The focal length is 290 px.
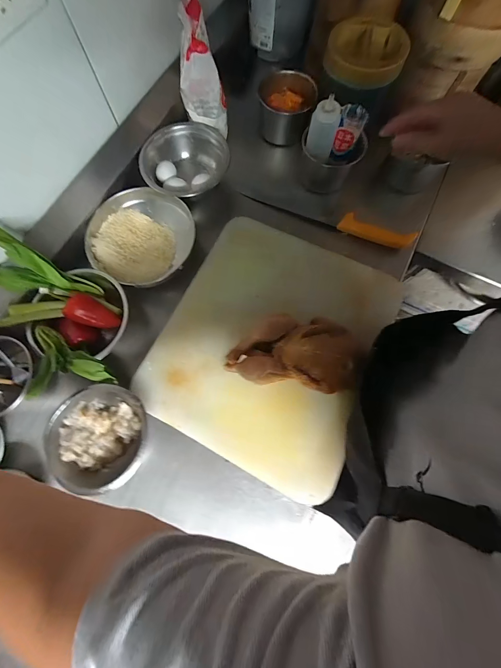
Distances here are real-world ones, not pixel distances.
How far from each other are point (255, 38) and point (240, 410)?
0.862m

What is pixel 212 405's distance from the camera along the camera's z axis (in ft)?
1.532

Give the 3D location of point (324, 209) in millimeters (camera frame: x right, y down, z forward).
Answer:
(155, -269, 616)

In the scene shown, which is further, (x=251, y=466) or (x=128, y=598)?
(x=251, y=466)

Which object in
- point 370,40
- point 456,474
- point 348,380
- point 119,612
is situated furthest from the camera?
point 370,40

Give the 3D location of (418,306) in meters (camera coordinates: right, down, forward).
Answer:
(0.460, -0.081, 0.834)

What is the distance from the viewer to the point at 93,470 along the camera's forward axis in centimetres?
45.1

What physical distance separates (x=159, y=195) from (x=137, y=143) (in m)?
0.310

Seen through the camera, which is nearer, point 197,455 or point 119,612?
point 119,612

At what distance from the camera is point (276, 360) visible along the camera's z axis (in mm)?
419

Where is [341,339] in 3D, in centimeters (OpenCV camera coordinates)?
(12.7, 0.5, 42.8)

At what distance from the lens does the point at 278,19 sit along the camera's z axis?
27.22 inches

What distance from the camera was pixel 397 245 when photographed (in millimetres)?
565

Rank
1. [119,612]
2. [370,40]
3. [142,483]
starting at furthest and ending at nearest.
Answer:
[370,40] > [142,483] > [119,612]

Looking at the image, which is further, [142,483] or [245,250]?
[245,250]

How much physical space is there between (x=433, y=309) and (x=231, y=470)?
0.702 metres

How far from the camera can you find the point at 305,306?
21.34 inches

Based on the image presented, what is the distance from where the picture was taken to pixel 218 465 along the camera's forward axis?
48.6 centimetres

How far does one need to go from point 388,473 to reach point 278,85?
732 mm

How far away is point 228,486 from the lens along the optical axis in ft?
1.545

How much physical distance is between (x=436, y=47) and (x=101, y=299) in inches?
29.39

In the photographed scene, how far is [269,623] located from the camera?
0.133 metres

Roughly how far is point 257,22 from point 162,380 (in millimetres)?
837
